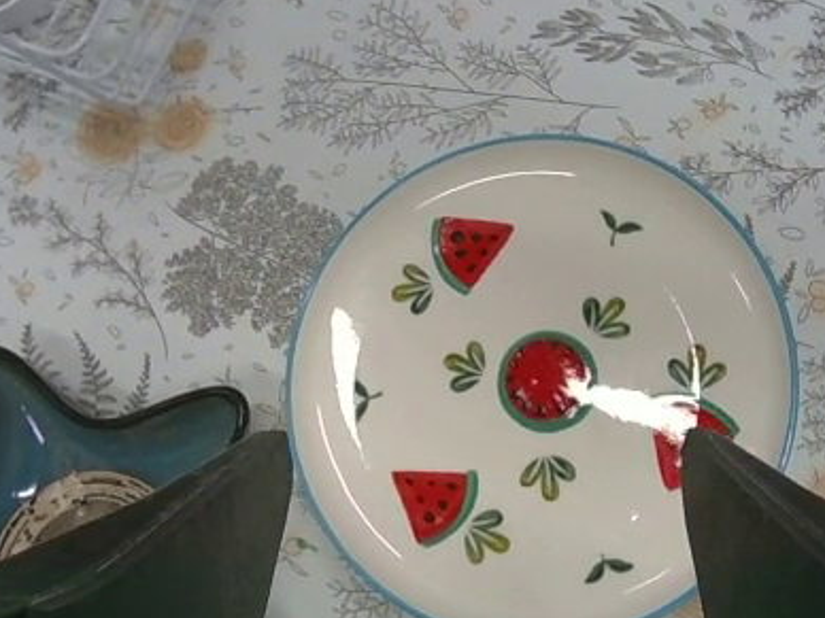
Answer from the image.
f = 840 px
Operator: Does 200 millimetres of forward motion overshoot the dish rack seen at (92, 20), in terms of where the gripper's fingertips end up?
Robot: No.
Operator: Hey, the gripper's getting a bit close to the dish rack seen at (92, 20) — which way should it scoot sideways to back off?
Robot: Right.
